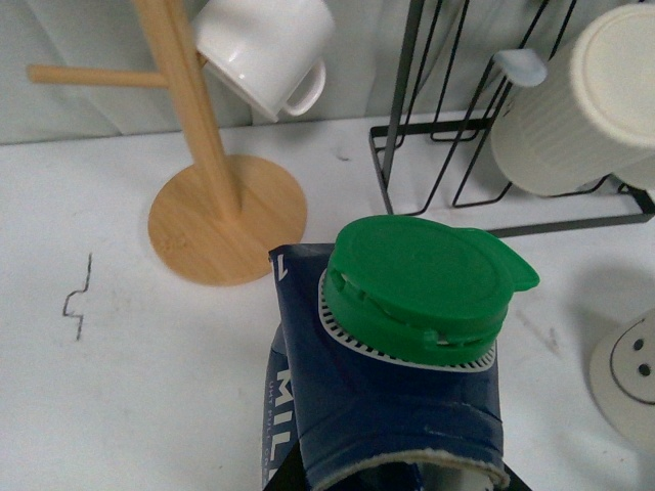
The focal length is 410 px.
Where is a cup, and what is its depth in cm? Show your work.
Location: (576, 128)
Opposite edges: (561, 50), (613, 171)
Apparent size = √((613 − 561)² + (171 − 50)²) = 132 px
Physical size ≈ 7.2 cm
Depth = focal length × physical size / apparent size = 410 × 7.2 / 132 = 22.4 cm
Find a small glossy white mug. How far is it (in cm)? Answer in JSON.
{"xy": [262, 46], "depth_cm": 21.3}
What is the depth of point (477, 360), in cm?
6.8
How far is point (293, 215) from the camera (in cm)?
32.6
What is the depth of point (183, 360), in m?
0.277
